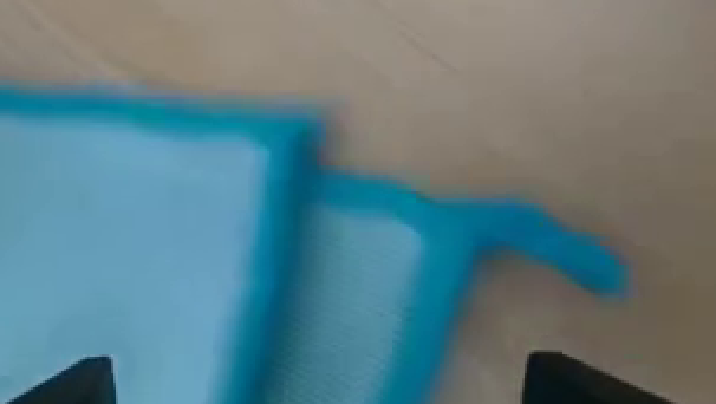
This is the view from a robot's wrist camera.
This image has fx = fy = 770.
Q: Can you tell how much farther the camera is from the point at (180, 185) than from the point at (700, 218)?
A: Approx. 2.8 cm.
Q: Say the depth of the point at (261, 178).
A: Approx. 13.7 cm.
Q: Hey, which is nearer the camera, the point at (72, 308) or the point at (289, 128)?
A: The point at (289, 128).
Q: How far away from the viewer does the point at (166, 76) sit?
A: Approx. 14.4 cm.
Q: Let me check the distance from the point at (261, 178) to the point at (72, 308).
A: Approx. 5.8 cm.
